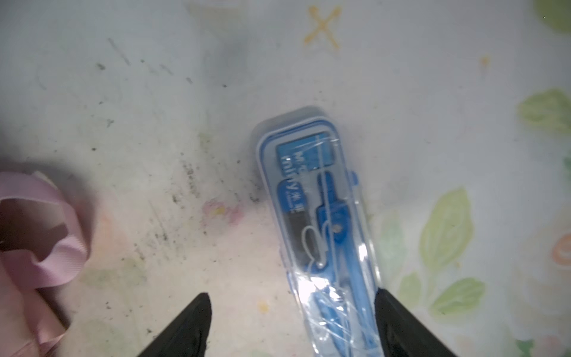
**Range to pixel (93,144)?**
13.4 cm

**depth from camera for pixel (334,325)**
12.8 cm

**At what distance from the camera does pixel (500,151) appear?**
12.3 cm

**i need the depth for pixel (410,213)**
12.9 cm

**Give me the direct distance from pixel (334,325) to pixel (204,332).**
8.1 cm

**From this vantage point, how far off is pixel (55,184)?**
13.9 cm

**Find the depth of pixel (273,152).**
12.1 cm

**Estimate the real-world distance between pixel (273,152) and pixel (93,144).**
12.3 cm

